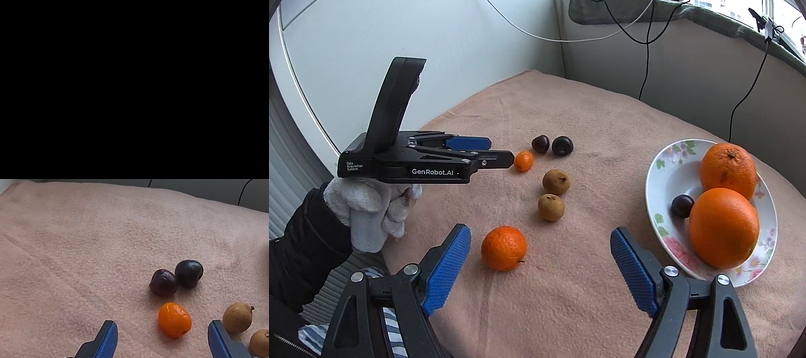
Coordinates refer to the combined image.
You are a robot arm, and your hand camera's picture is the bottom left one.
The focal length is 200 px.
Operator: Looking at the small orange fruit at (174,319), how wide is it? I need it in centimeters.
Robot: About 2.5 cm, judging by the image.
Operator: Camera distance of the small orange fruit at (174,319)? I need it in centimeters.
Robot: I'd say 14.3 cm.
